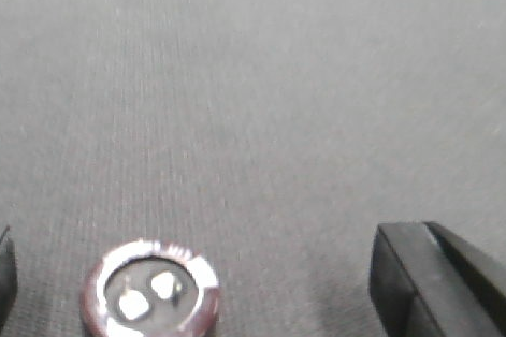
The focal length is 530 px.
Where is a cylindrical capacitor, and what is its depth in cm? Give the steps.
Location: (150, 293)
Edges: (81, 314), (217, 314)
Size in the image = 217 - 81 = 136 px
Real size: about 2.3 cm
Depth = focal length * real size / size in the image = 530 * 2.3 / 136 = 9.0 cm
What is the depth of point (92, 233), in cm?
16.6
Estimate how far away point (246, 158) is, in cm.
20.5
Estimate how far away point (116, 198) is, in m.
0.18
